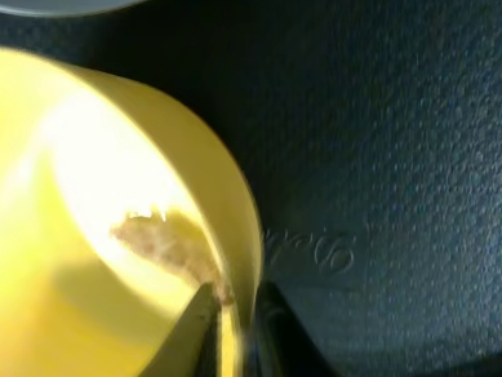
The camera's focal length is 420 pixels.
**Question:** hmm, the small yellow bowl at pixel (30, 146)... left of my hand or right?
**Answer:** left

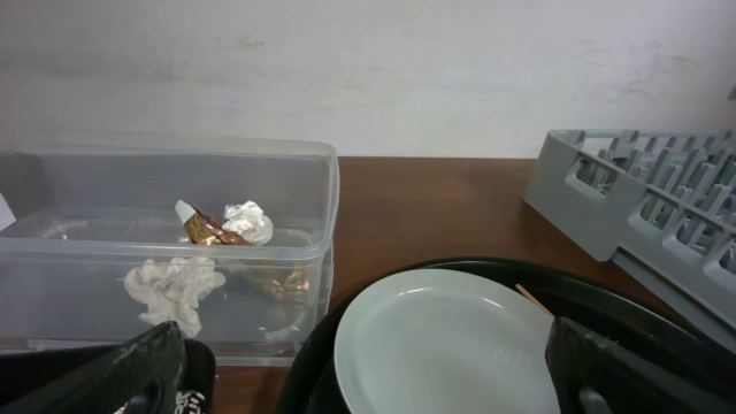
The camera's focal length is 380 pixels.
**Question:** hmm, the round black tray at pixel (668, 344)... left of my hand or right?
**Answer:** right

